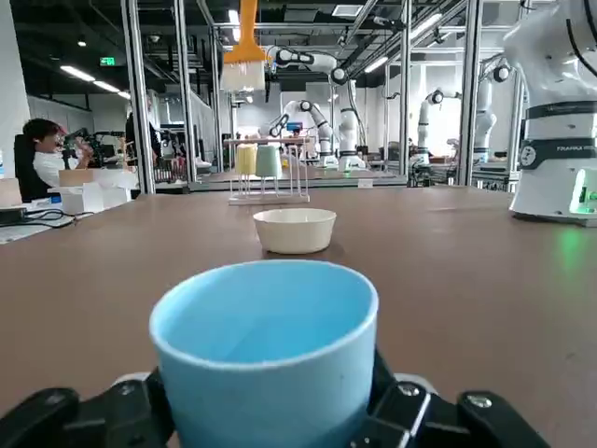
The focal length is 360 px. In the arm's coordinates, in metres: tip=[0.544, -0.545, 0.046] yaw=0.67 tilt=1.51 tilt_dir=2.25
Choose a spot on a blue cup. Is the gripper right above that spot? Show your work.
Blue cup: at (264, 343)
Going straight down, the gripper lands at: (280, 346)
Gap right in the image ≈ -0.006 m
Gap up in the image ≈ -0.009 m
Image right, in the arm's axes = (cos(yaw), sin(yaw)) = (cos(0.67), sin(0.67)) = (0.784, 0.621)
Image up, in the arm's axes = (-sin(yaw), cos(yaw)) = (-0.621, 0.784)
Move = gap right × image right + gap up × image up = -0.006 × (0.784, 0.621) + (-0.009) × (-0.621, 0.784) = (0.001, -0.011) m
Target = tip + move = (0.544, -0.545) + (0.001, -0.011) = (0.545, -0.556) m
Length of the move = √(0.001² + (-0.011)²) = 0.011 m
Lined up (within 0.02 m)? 0.011 < 0.02, so yes
